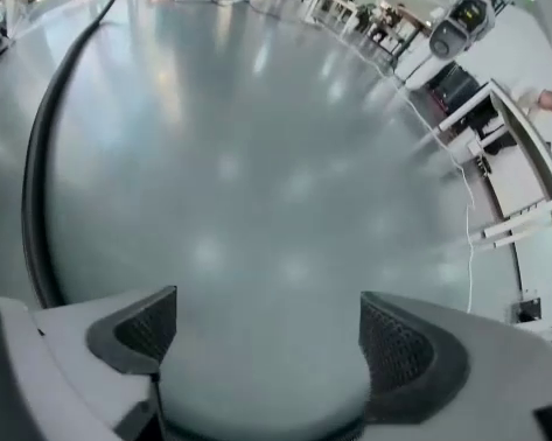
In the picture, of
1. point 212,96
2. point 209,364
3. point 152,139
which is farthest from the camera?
point 212,96

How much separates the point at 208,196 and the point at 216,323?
7.52 inches

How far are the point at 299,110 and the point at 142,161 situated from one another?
0.405 metres

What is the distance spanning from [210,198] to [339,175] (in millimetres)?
291

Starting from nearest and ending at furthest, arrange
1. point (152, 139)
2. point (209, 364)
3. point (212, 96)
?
point (209, 364), point (152, 139), point (212, 96)

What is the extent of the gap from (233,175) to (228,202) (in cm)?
5.4

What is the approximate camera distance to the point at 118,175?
222 millimetres

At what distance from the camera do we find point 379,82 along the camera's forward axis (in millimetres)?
916

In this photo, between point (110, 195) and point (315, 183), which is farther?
point (315, 183)

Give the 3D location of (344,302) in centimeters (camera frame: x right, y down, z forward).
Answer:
(12.3, 14.8, 29.1)

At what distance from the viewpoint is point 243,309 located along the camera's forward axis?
23.4 centimetres

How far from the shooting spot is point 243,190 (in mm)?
295

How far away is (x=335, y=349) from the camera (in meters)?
0.256

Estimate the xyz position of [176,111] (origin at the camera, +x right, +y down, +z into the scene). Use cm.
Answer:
(-20.9, -22.9, 29.9)

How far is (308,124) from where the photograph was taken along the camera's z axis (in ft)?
1.387

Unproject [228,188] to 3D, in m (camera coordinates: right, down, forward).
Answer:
(-0.081, -0.054, 0.286)

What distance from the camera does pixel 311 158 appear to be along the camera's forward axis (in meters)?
0.380

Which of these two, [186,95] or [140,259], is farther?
[186,95]

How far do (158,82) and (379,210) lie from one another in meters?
0.641

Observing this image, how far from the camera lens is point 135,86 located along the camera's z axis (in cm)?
27.9

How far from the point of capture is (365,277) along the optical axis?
32.5 cm

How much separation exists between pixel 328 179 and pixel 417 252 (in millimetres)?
334

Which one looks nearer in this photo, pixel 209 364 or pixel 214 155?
pixel 209 364
